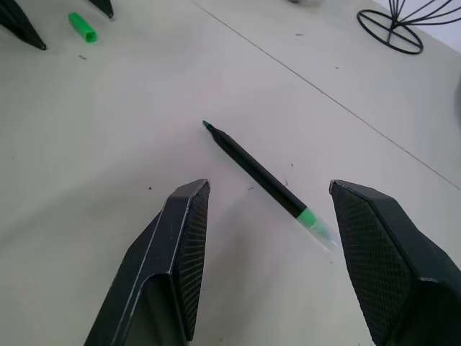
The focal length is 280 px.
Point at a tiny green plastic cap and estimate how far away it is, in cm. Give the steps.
Position in the image: (79, 23)
Edges: (69, 13), (95, 41)
Span in pixels = sqrt((95 - 69)^2 + (41 - 13)^2) = 38 px
True span ≈ 3.4 cm
Depth = focal length * true span / span in pixels = 280 * 3.4 / 38 = 25.1 cm
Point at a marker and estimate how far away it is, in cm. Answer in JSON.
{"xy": [282, 194], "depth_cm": 21.6}
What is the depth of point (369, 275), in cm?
7.2
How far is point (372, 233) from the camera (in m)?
0.070
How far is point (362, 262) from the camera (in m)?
0.076
